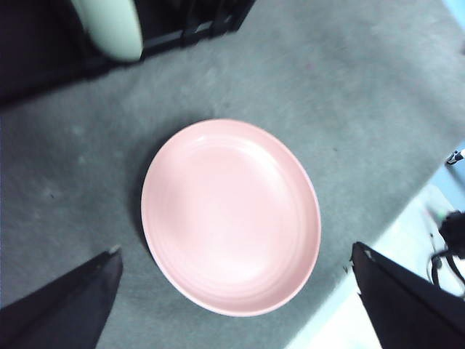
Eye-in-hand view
If this photo were rotated a quarter turn anticlockwise, which part would the black rack near [47, 52] end up in, top or bottom? -> bottom
Is the black rack near [47, 52] farther from the right or left edge of the photo? -> right
